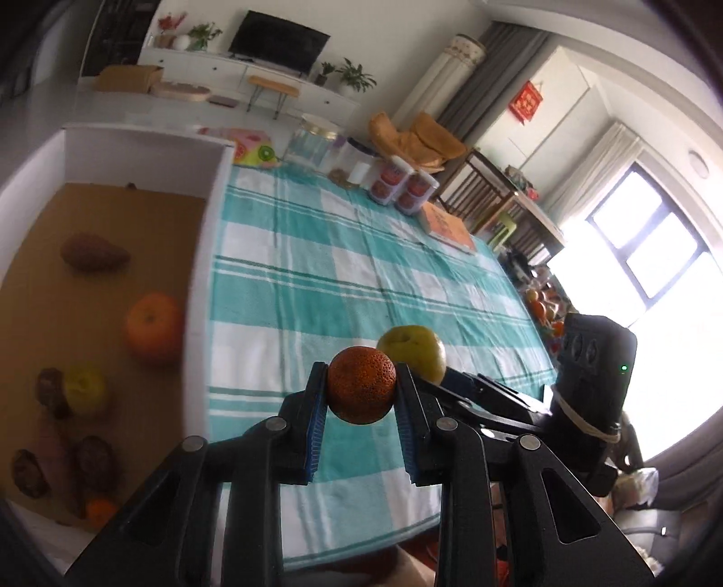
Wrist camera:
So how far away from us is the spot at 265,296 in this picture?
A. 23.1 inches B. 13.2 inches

B. 13.2 inches

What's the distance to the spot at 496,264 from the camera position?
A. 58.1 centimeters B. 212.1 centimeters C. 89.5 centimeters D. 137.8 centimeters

C. 89.5 centimeters

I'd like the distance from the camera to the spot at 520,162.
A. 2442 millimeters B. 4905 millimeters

A. 2442 millimeters

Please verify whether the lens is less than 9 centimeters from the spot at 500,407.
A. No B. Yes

A. No

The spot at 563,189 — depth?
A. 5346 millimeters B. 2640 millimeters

B. 2640 millimeters

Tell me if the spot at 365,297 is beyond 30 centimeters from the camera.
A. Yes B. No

A. Yes

